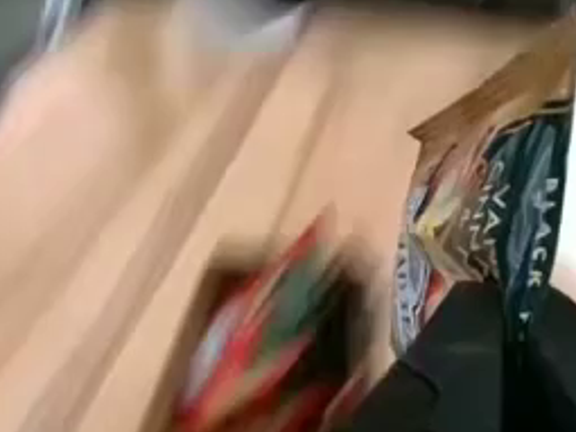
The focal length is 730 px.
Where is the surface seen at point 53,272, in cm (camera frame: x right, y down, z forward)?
(-11.9, 2.8, 41.2)

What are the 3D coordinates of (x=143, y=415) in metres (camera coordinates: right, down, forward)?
(-0.059, 0.084, 0.335)

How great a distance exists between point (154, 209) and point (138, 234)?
22 millimetres

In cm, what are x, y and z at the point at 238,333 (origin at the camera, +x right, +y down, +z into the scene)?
(-1.7, 4.4, 29.1)

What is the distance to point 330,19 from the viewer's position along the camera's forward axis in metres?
0.664

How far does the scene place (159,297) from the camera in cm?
39.3

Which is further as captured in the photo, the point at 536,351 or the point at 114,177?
the point at 114,177

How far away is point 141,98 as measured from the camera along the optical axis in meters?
0.557

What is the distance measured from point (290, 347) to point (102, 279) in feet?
0.530

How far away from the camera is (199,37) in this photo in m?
0.636

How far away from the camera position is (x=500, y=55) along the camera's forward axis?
60.2cm

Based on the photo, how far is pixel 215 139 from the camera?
1.669ft

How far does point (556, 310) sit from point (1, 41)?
0.616 meters

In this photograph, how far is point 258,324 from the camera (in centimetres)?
28.4

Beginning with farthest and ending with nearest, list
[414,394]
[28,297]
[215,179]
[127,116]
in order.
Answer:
[127,116] → [215,179] → [28,297] → [414,394]

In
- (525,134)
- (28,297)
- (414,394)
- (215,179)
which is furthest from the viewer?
(215,179)

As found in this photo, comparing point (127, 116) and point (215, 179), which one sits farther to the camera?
point (127, 116)

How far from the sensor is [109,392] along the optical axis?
0.347m

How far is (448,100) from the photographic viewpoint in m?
0.542

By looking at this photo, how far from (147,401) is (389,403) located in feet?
0.949

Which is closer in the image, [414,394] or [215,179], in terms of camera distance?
[414,394]

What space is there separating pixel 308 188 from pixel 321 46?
0.206 meters

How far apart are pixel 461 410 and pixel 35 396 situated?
315mm
